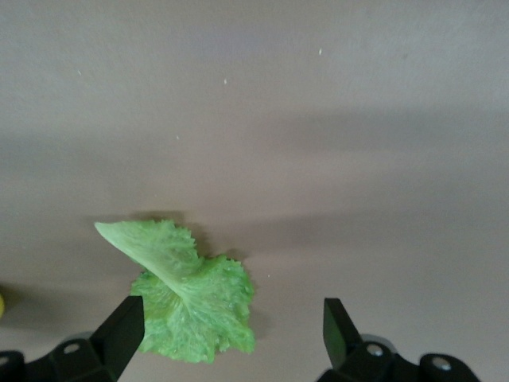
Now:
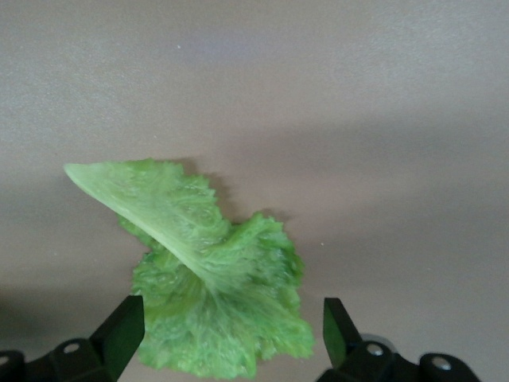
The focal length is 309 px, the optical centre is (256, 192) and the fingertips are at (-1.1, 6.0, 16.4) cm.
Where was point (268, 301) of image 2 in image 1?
[226, 313]
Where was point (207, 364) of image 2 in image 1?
[179, 352]
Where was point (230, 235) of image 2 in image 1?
[203, 267]
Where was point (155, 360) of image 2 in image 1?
[143, 346]
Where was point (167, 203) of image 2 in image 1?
[161, 247]
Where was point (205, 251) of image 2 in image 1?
[184, 278]
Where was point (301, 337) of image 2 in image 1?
[246, 340]
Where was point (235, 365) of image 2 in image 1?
[199, 354]
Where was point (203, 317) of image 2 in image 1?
[180, 321]
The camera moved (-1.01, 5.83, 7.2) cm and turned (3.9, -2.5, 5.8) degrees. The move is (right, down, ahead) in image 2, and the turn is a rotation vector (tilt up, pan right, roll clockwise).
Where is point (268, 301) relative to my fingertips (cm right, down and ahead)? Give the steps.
Same point in image 1: (226, 313)
Lens distortion: small
Corrected for the turn = (226, 313) rotated by (-3.9, 2.5, -5.8) degrees = (253, 339)
Shift in y = 339 − 301 = 38 px
Pixels from centre = 339 − 192 = 147 px
Depth = (focal length × move down − pixels from centre × move ahead) / shift = (309 × 5.83 − 147 × 7.2) / 38 = (1801.47 − 1058.4) / 38 = 743.07 / 38 = 19.6 cm
Right of the camera = (x − centre x) × depth / focal length = (268 − 256) × 19.6 / 309 = 0.8 cm
Down from the camera = (y − centre y) × depth / focal length = (301 − 192) × 19.6 / 309 = 6.9 cm
Offset = (right, down, depth) − fingertips = (0.8, 6.9, 19.6) − (-1.1, 6.0, 16.4) = (1.9, 0.9, 3.2) cm
Between the fingers? no
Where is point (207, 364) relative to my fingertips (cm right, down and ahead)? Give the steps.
Same point in image 1: (179, 352)
Lens distortion: small
Corrected for the turn = (179, 352) rotated by (-3.9, 2.5, -5.8) degrees = (208, 385)
Shift in y = 385 − 364 = 21 px
Pixels from centre = 385 − 192 = 193 px
Depth = (focal length × move down − pixels from centre × move ahead) / shift = (309 × 5.83 − 193 × 7.2) / 21 = (1801.47 − 1389.6) / 21 = 411.87 / 21 = 19.6 cm
Right of the camera ≈ -3.2 cm
Down from the camera ≈ 11.1 cm
Offset = (right, down, depth) − fingertips = (-3.2, 11.1, 19.6) − (-1.1, 6.0, 16.4) = (-2.1, 5.1, 3.2) cm
Between the fingers? no
